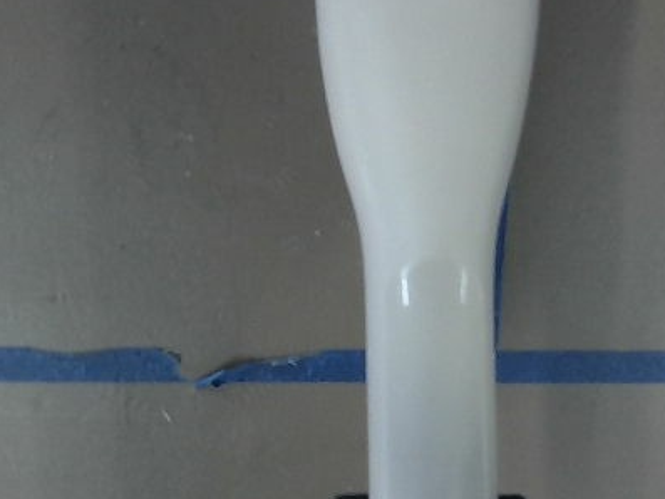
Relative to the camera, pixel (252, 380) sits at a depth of 21.6 cm.
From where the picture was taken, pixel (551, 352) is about 21.6 cm away.
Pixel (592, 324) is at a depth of 21.5 cm.
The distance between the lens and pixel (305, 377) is 21.7 cm.
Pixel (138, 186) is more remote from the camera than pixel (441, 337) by 7.6 cm.
